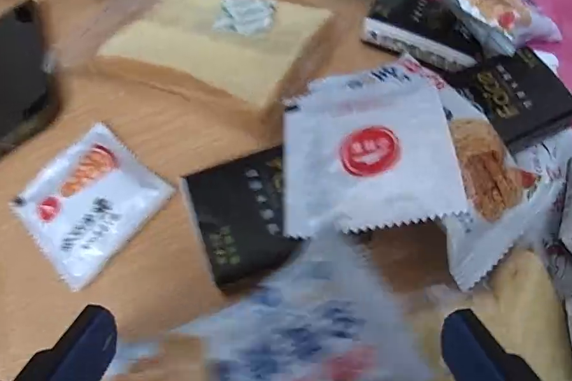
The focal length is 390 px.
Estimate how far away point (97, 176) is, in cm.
16.9
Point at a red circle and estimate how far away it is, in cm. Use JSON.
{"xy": [371, 151], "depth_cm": 13.8}
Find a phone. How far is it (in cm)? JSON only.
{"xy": [6, 99], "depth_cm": 18.9}
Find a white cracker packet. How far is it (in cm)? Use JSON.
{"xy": [88, 202], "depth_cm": 16.3}
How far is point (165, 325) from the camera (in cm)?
14.1
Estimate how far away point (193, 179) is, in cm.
14.7
